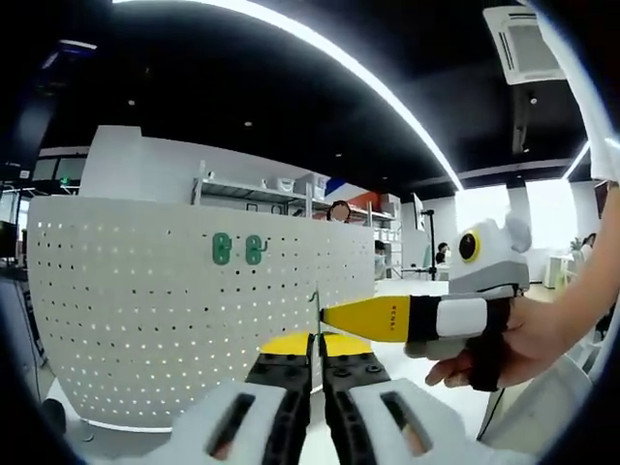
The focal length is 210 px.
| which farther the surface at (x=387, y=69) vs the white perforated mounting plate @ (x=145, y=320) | The surface at (x=387, y=69). |
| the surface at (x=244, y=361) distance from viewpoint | 0.269 metres. |
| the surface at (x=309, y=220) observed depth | 0.370 metres. |
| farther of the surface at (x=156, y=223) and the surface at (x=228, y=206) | The surface at (x=228, y=206). |
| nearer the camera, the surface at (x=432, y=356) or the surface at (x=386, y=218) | The surface at (x=432, y=356). |
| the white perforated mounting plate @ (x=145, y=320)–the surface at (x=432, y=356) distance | 0.306 metres. |
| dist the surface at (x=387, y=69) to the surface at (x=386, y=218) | 3.189 metres. |
